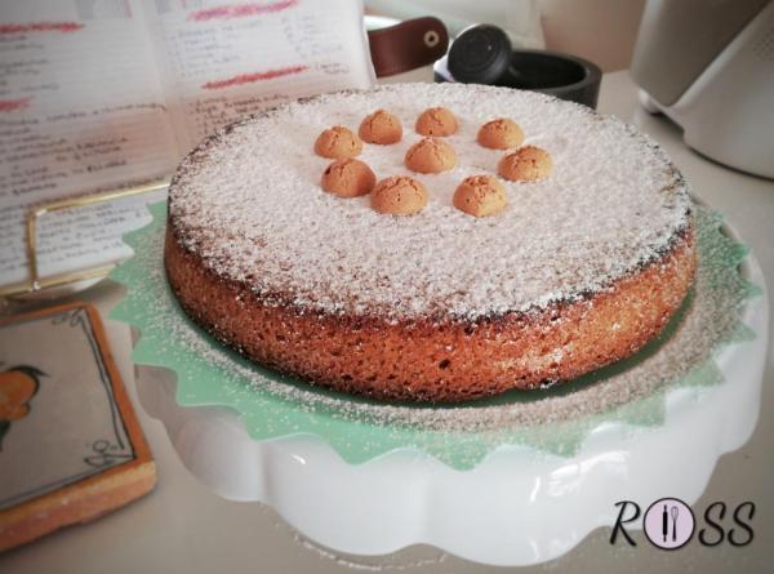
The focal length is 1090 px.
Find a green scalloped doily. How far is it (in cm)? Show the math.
Location: (436, 425)
Endpoints: (137, 363), (720, 373)
Span in pixels = sqrt((720 - 137)^2 + (373 - 363)^2) = 583 px
Real span ≈ 25.5 cm
Distance = focal length * real span / span in pixels = 1090 * 25.5 / 583 = 47.7 cm
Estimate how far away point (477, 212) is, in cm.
53.6
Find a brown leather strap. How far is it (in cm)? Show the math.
Location: (408, 45)
Endpoints: (372, 57), (448, 32)
Span in pixels = sqrt((448 - 372)^2 + (57 - 32)^2) = 80 px
Real span ≈ 6.0 cm
Distance = focal length * real span / span in pixels = 1090 * 6.0 / 80 = 81.8 cm
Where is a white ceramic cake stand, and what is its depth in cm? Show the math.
Location: (484, 494)
Endpoints: (205, 484), (747, 437)
Span in pixels = sqrt((747 - 205)^2 + (484 - 437)^2) = 544 px
Real span ≈ 23.0 cm
Distance = focal length * real span / span in pixels = 1090 * 23.0 / 544 = 46.1 cm
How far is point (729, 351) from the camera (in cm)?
48.8
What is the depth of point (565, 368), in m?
0.492
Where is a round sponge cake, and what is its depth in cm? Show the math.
Location: (432, 258)
Endpoints: (165, 247), (692, 250)
Span in pixels = sqrt((692 - 165)^2 + (250 - 247)^2) = 527 px
Real span ≈ 24.8 cm
Distance = focal length * real span / span in pixels = 1090 * 24.8 / 527 = 51.3 cm
